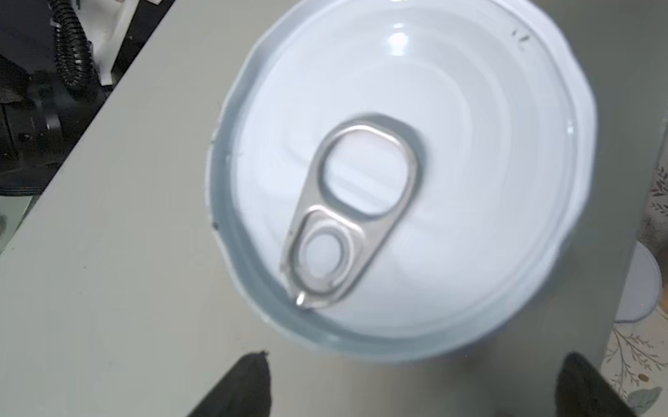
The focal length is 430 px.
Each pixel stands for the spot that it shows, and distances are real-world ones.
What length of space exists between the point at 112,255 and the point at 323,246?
0.084 m

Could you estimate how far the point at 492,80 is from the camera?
12.8cm

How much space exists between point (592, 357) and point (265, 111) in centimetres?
12.9

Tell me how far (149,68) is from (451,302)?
0.160m

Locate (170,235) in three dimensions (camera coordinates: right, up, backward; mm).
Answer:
(-57, -7, -173)

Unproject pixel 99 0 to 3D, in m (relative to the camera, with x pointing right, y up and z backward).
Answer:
(-0.153, 0.132, -0.303)

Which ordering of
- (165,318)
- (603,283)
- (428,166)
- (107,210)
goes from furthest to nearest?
(107,210) > (165,318) > (428,166) > (603,283)

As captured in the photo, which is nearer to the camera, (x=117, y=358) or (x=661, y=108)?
(x=661, y=108)

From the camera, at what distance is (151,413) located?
0.519 feet

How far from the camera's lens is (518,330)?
4.67 inches

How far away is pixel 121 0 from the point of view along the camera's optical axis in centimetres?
30.4

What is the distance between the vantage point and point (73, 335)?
0.582 feet

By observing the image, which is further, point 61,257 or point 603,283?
point 61,257

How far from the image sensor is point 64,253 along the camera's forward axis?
18.9 cm

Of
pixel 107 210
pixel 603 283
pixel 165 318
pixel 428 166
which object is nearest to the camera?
pixel 603 283

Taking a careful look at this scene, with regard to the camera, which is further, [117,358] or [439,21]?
[117,358]

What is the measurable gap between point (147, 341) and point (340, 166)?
0.275 feet

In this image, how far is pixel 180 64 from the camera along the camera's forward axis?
0.194 m

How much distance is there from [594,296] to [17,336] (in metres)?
0.197

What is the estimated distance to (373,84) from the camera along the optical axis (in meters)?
0.146

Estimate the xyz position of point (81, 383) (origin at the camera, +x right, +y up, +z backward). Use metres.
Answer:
(-0.080, -0.052, -0.171)

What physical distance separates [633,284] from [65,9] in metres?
0.462

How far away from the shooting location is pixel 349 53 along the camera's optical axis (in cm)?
15.2
